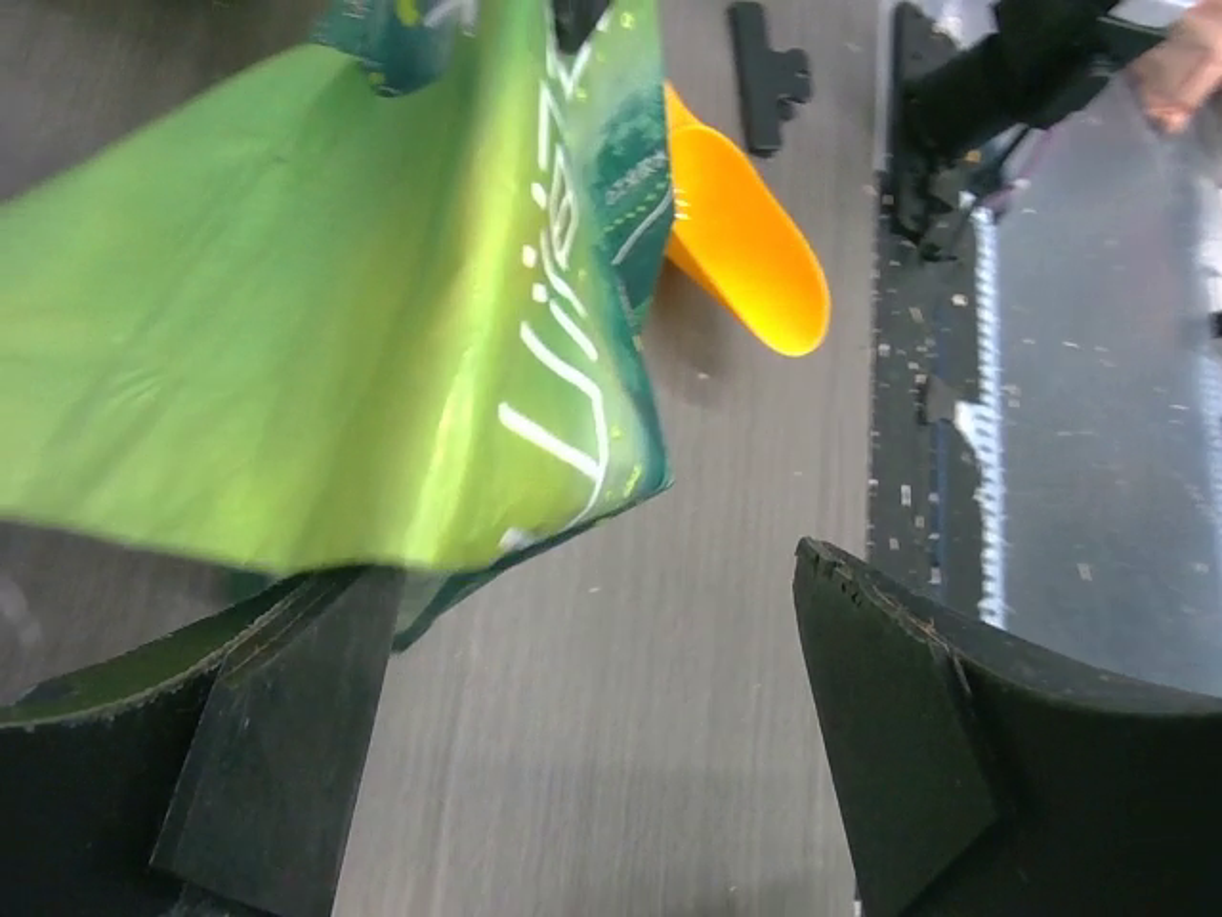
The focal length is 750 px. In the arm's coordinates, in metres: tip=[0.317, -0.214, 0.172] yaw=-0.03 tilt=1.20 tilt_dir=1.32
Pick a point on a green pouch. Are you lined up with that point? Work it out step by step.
Green pouch: pixel (319, 323)
Spot straight below the gripper: (386, 607)
Gap right in the picture ≈ -0.056 m
Gap up in the picture ≈ 0.037 m
Picture right, in the arm's axes = (cos(yaw), sin(yaw)) = (cos(-0.03), sin(-0.03)) = (1.000, -0.030)
Picture up, in the arm's axes = (-sin(yaw), cos(yaw)) = (0.030, 1.000)
Move = gap right × picture right + gap up × picture up = -0.056 × (1.000, -0.030) + 0.037 × (0.030, 1.000) = (-0.055, 0.039) m
Target = tip + move = (0.317, -0.214) + (-0.055, 0.039) = (0.262, -0.175) m
Length of the move = √((-0.055)² + 0.039²) = 0.067 m
Lined up (within 0.02 m)? 0.067 ≥ 0.02, so no
